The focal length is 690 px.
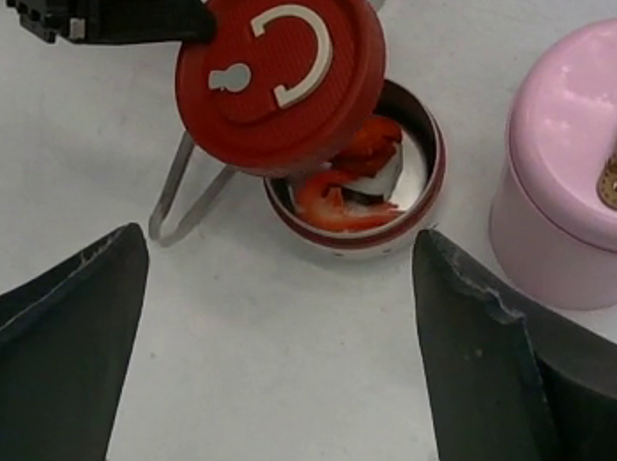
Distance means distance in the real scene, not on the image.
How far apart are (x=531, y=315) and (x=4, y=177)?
503 millimetres

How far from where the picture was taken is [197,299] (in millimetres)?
473

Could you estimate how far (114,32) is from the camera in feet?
1.10

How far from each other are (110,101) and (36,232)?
0.11 meters

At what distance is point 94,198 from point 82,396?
0.41 metres

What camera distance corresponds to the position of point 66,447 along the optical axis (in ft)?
0.35

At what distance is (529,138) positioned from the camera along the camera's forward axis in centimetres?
29.9

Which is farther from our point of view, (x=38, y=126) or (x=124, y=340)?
(x=38, y=126)

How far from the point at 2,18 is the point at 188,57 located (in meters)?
0.29

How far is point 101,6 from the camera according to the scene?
1.072 feet

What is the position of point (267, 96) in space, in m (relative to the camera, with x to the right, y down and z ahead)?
(-0.021, -0.069, 0.350)

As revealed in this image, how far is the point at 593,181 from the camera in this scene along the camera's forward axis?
11.29 inches

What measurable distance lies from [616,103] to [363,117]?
0.12 m

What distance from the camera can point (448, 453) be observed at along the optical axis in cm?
12.2

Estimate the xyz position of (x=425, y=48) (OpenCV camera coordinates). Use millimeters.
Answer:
(85, -133, 496)

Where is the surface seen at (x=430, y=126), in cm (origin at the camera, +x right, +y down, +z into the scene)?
(7.4, -6.4, 42.0)

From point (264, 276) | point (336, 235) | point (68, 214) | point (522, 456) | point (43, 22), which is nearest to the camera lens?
point (522, 456)

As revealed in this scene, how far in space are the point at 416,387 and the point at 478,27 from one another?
25.7 cm

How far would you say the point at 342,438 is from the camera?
0.43 meters

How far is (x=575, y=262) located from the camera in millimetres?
335

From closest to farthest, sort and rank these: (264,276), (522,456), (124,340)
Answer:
(522,456) < (124,340) < (264,276)

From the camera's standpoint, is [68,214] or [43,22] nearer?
[43,22]

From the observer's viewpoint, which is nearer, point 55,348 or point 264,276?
point 55,348
